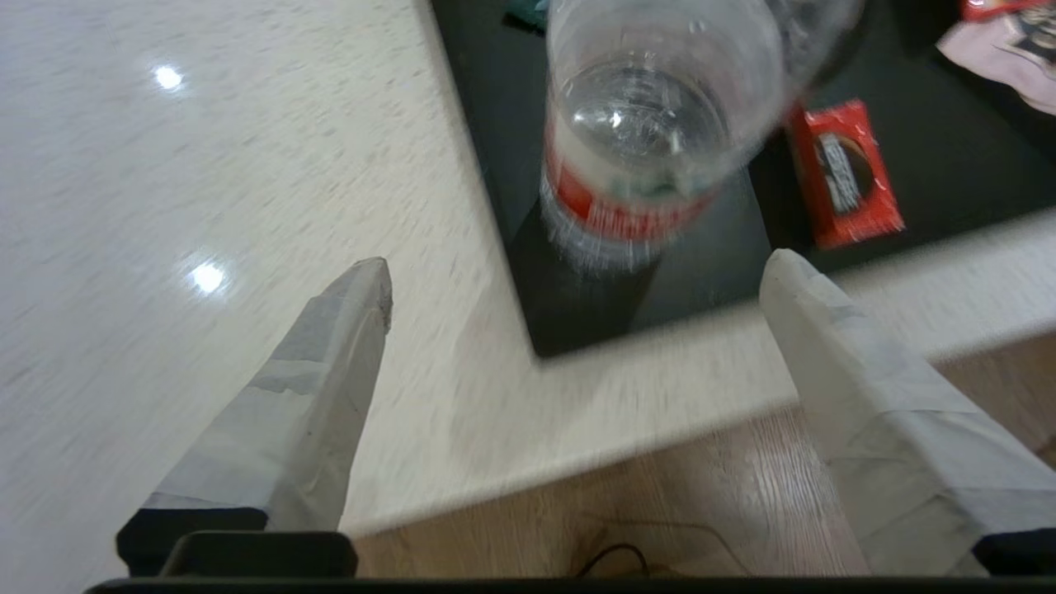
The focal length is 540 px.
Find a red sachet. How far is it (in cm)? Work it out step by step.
Position in the image: (848, 196)
Opposite edges: (827, 109), (862, 240)
Size in the image = sqrt((862 - 827)**2 + (240 - 109)**2) = 136 px
Real size ~ 6.4 cm
Distance from the camera = focal length * real size / size in the image = 540 * 6.4 / 136 = 25.4 cm
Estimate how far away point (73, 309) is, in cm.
26.9
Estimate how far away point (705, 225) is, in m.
0.266
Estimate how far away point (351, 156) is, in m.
0.282
